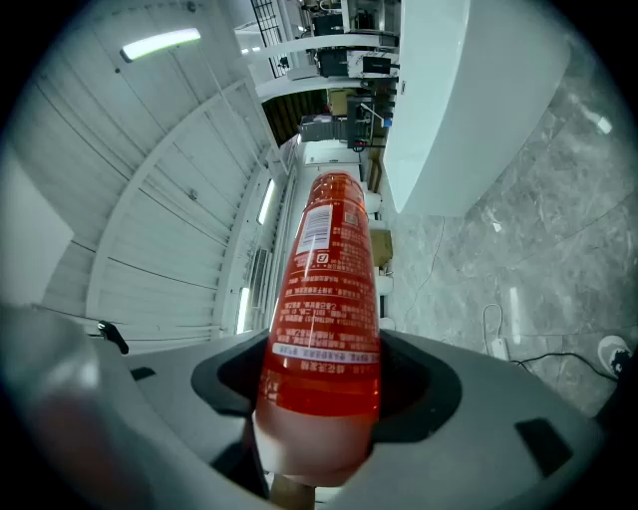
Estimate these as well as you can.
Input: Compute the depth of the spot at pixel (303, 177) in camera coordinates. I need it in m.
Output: 4.8
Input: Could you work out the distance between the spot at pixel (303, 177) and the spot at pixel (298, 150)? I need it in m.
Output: 1.4
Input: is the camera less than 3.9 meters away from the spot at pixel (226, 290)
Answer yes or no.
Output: yes
